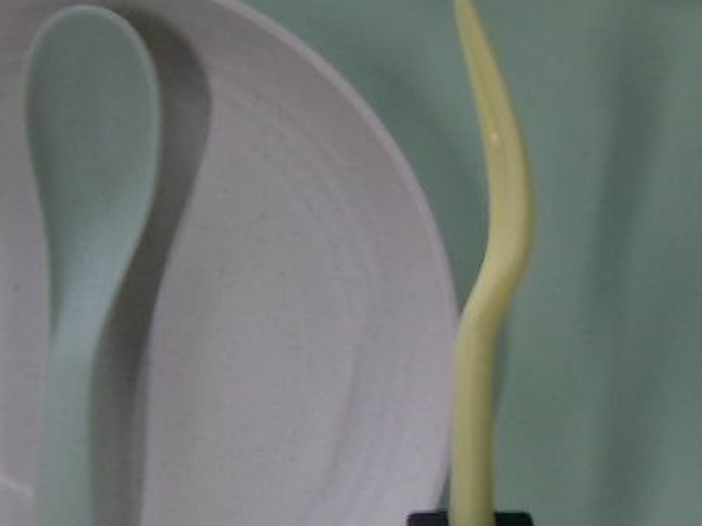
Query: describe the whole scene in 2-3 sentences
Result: A pale pinkish-grey round plate fills much of the left side, with a light green spoon lying on it. A curved yellow utensil, likely a fork seen from the side, runs up past the plate's right edge, with dark gripper tips at its lower end. The surface underneath is green, and the picture is dim and a bit blurry.
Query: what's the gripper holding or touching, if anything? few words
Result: a yellow utensil, probably a fork
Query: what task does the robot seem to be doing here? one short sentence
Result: It seems to be moving tableware, either setting it out or clearing it away.
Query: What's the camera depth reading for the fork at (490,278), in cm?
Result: 15.2 cm
